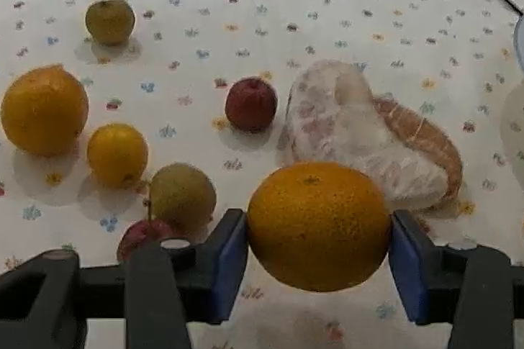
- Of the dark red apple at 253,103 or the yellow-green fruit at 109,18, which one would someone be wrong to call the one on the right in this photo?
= the yellow-green fruit
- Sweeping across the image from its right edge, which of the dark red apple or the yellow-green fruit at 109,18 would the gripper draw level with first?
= the dark red apple
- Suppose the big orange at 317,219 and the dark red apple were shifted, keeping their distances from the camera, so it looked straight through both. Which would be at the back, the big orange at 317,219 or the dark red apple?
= the dark red apple
